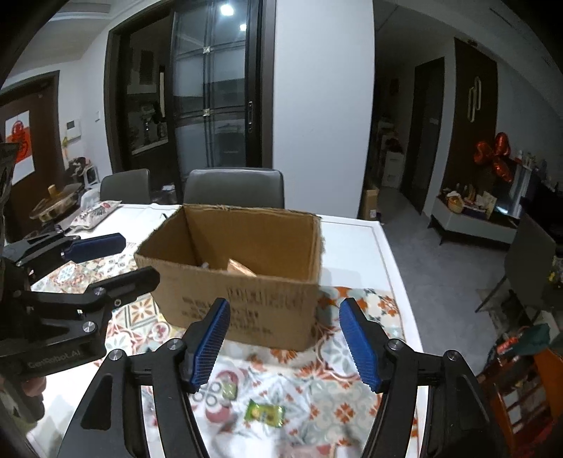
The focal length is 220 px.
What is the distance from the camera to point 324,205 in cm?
145.5

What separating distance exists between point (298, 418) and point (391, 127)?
405.9 cm

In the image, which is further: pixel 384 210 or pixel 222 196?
pixel 384 210

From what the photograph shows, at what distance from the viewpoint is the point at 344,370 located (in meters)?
0.264

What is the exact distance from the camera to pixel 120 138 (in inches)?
56.55

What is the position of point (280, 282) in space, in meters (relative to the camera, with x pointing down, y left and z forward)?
(0.038, 0.004, 0.206)

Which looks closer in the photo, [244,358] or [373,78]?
[244,358]

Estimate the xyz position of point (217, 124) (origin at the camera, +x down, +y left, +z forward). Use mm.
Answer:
(-843, 483, 1334)

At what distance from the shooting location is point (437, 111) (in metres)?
1.769

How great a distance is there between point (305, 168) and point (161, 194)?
175.7 cm

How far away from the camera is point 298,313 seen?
0.753 ft

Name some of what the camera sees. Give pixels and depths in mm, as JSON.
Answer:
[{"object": "white table", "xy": [352, 243], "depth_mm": 532}, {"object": "smaller wrapped sweet", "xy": [228, 389], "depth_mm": 235}, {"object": "small green candy", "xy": [264, 414], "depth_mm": 202}, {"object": "open cardboard box", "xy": [253, 296], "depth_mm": 223}]

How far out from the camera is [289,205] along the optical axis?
1.496 m

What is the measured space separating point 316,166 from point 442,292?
1.315 m

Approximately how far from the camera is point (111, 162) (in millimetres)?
1452

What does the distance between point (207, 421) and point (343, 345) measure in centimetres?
22.8

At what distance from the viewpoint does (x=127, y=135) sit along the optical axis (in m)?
1.519

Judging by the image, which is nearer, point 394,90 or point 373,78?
point 373,78
